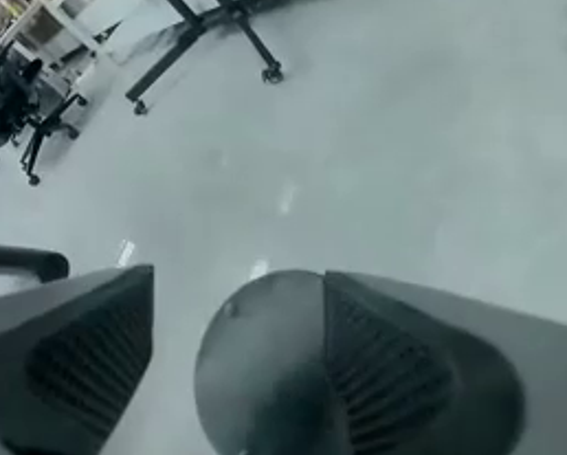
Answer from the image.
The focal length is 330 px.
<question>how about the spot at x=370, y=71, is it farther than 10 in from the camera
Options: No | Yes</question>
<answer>Yes</answer>
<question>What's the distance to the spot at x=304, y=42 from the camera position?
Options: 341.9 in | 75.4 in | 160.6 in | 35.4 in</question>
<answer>35.4 in</answer>
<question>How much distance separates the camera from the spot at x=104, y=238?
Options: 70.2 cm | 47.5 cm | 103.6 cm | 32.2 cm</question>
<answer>103.6 cm</answer>
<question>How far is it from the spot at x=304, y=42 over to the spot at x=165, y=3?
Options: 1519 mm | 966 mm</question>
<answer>966 mm</answer>
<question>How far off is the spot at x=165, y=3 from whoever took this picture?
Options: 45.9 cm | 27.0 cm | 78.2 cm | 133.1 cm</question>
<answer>133.1 cm</answer>
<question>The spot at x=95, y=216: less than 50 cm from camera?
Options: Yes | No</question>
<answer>No</answer>
